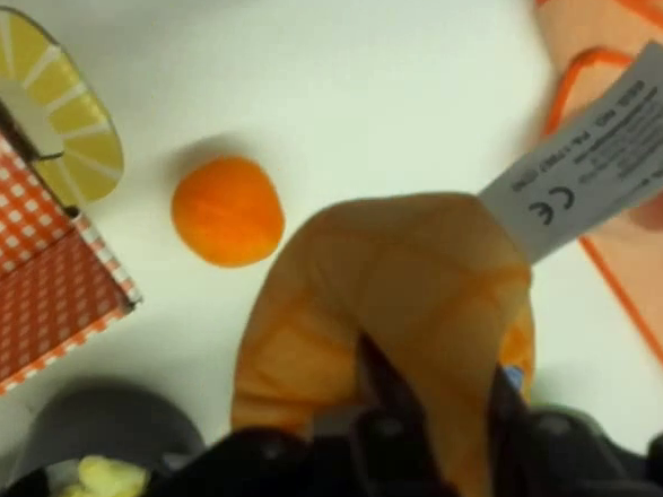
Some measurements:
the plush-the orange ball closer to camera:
plush
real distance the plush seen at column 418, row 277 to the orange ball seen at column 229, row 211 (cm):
24.7
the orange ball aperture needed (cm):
5.3
